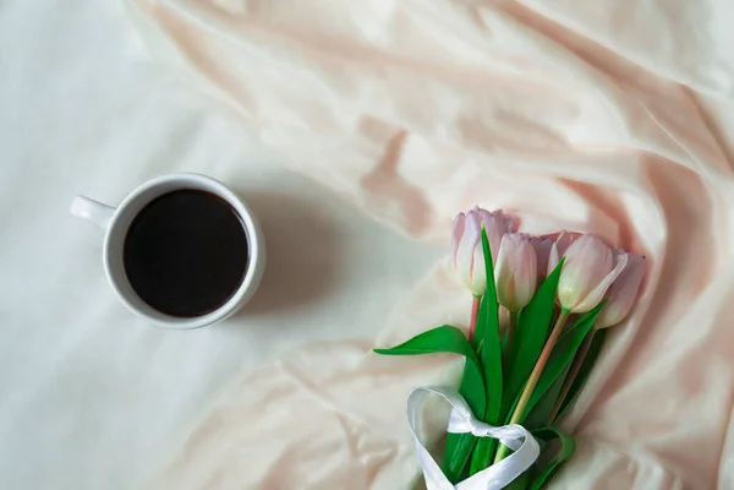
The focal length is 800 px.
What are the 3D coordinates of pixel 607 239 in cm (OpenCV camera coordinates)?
(19, 0, 64)

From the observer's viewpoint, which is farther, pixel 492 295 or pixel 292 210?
pixel 292 210

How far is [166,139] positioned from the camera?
2.31 ft

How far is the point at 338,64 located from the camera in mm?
658

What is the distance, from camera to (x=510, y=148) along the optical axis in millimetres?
637

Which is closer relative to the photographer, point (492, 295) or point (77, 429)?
point (492, 295)

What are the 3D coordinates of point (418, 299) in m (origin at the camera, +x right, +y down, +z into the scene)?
(0.04, 0.05, 0.68)

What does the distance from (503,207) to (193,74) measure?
29 cm

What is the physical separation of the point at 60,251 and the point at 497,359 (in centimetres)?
39

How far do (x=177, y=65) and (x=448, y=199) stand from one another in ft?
0.86

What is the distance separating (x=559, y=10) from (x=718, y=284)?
0.24 meters

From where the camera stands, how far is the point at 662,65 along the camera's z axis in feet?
1.93

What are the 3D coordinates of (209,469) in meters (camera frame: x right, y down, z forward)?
(-0.13, 0.19, 0.68)

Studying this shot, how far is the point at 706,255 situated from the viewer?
24.9 inches

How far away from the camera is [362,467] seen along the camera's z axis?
66cm

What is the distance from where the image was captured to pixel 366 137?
0.67 m

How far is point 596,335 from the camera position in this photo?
0.64 metres

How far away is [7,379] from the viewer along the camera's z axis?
70cm

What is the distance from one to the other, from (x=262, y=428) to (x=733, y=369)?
381mm

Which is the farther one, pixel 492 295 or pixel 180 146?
pixel 180 146

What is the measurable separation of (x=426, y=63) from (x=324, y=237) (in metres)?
0.17
